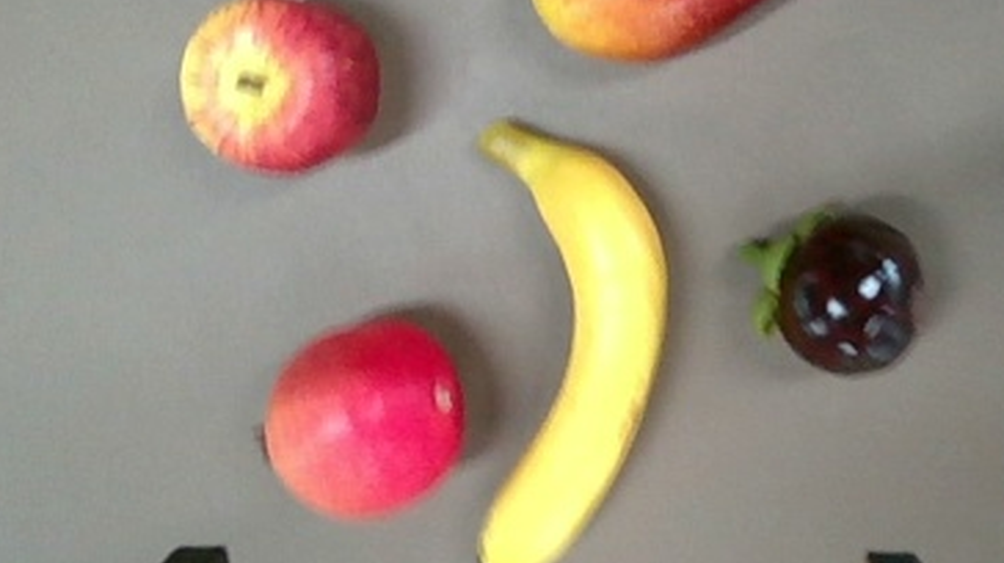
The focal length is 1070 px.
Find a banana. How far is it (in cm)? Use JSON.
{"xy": [586, 349], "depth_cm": 41.9}
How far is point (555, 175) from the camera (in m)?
0.420
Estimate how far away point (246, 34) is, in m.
0.390
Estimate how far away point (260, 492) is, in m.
0.486
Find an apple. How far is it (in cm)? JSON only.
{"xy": [279, 81], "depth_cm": 39.1}
